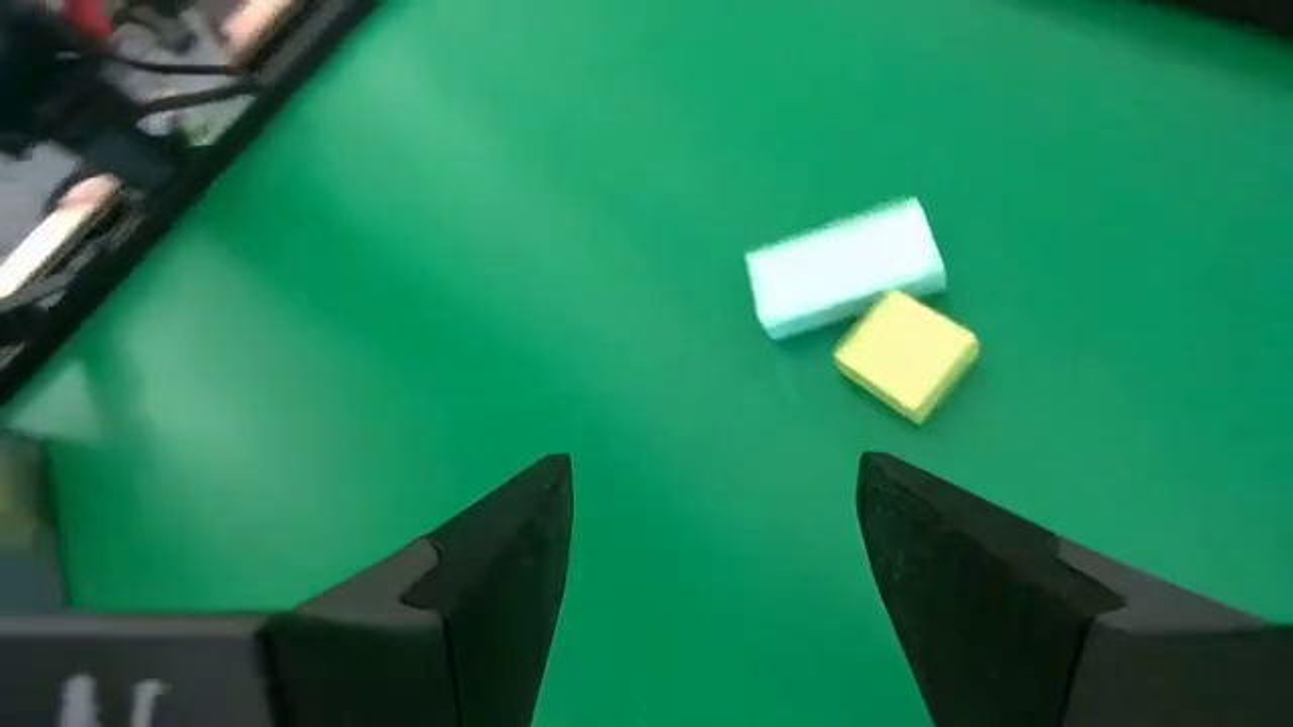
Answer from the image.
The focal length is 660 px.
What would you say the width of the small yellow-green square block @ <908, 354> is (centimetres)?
3.5 centimetres
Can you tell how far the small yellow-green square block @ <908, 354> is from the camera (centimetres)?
20.1 centimetres
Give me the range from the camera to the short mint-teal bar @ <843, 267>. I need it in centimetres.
21.6 centimetres
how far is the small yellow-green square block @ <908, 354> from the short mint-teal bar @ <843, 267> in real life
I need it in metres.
0.036 metres
